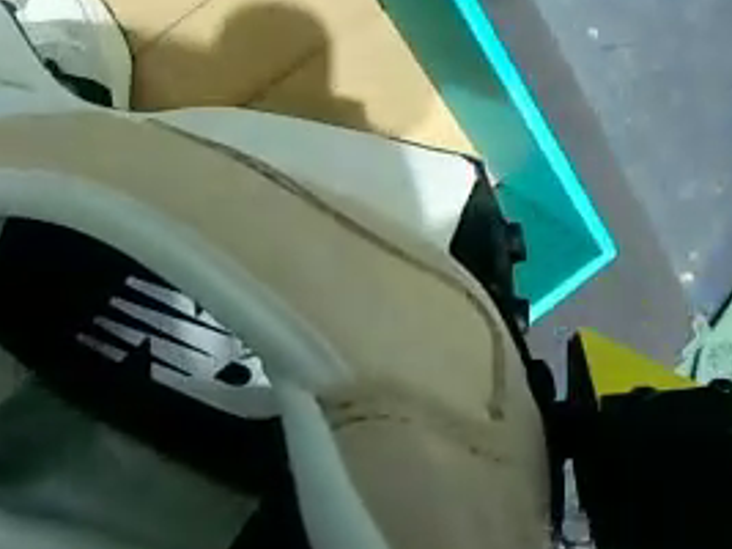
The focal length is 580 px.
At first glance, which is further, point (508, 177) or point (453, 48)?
point (508, 177)

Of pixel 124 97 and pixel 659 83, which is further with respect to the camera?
pixel 659 83

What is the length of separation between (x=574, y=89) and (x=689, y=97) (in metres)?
1.098

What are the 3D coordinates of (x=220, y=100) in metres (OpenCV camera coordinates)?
(-0.093, -0.101, 0.341)

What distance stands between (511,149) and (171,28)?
0.704ft

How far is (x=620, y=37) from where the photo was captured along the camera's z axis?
1129 mm

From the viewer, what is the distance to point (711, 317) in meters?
1.531

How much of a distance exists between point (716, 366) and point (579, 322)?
149.3 cm

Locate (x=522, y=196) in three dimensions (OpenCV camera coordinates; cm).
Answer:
(9.6, -4.8, 34.8)

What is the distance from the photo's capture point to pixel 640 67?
3.828 feet

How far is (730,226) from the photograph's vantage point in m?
1.401

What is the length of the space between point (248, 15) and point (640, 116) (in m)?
1.166

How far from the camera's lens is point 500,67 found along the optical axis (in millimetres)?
225

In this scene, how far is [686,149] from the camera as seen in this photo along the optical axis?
127.4 cm

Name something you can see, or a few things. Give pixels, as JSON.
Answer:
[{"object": "shoe", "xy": [182, 237]}]

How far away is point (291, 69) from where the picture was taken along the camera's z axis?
340mm

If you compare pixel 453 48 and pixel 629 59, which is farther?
pixel 629 59

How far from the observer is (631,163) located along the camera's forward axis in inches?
49.83
